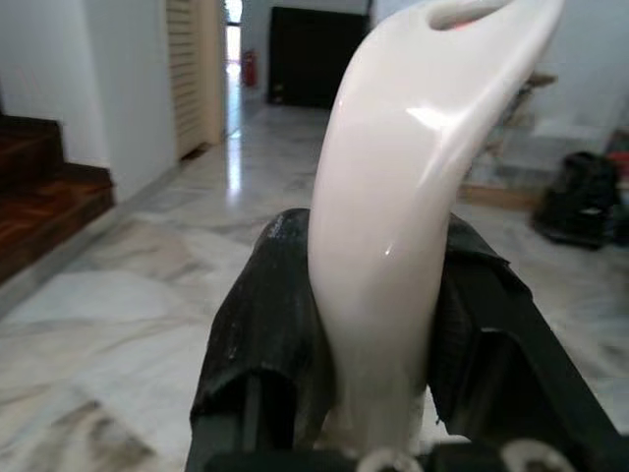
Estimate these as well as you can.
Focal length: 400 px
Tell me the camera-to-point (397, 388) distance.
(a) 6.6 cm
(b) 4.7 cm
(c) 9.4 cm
(a) 6.6 cm
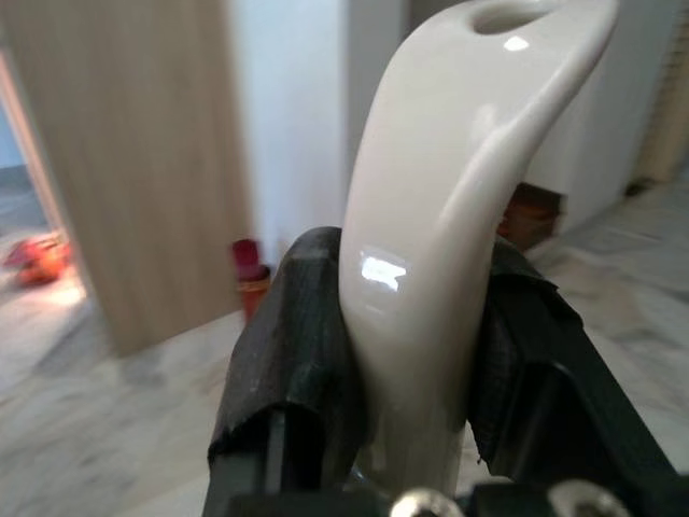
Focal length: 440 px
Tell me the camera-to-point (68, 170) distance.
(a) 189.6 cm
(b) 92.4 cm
(b) 92.4 cm
